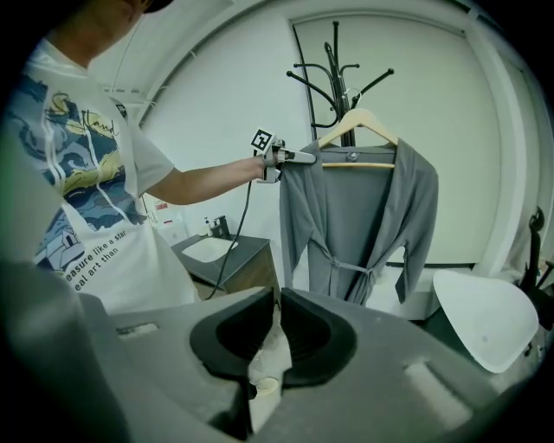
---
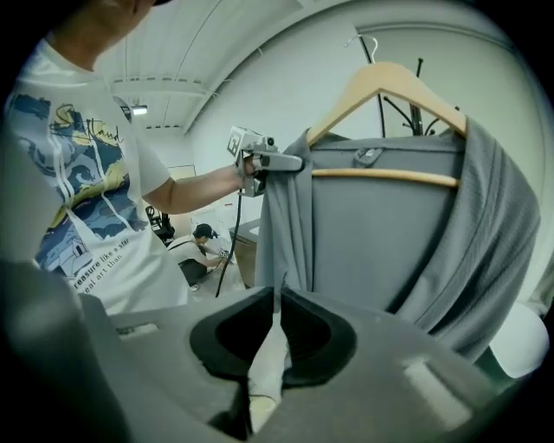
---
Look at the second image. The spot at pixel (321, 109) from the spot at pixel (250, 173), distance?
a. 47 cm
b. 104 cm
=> b. 104 cm
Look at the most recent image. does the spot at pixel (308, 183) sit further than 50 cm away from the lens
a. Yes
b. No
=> b. No
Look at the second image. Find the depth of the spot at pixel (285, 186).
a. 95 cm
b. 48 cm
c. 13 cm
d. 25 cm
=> d. 25 cm
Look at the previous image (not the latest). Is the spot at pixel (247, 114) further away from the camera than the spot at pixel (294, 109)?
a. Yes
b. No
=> a. Yes
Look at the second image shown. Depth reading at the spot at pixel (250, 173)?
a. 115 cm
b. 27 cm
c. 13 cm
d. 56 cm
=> b. 27 cm
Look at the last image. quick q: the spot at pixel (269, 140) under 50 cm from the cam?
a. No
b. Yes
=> b. Yes
